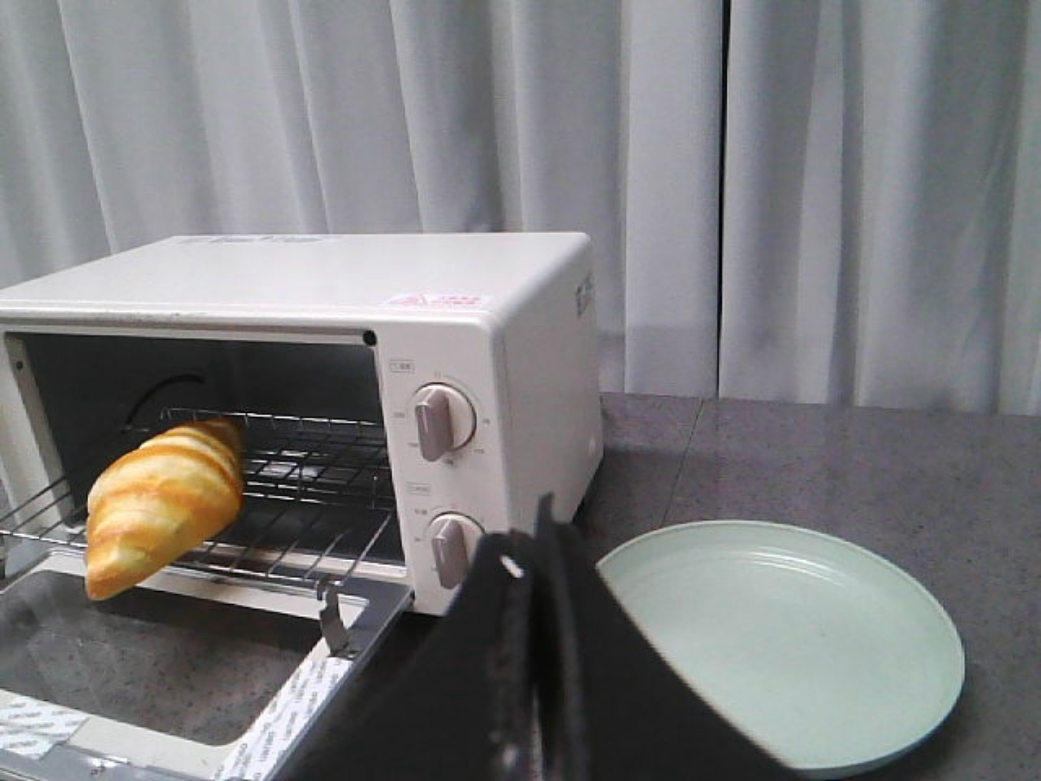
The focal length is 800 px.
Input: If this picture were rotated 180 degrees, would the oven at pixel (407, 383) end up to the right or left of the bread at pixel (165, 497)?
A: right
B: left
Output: B: left
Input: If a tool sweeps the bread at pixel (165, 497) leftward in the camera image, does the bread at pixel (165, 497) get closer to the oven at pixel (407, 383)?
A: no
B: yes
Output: A: no
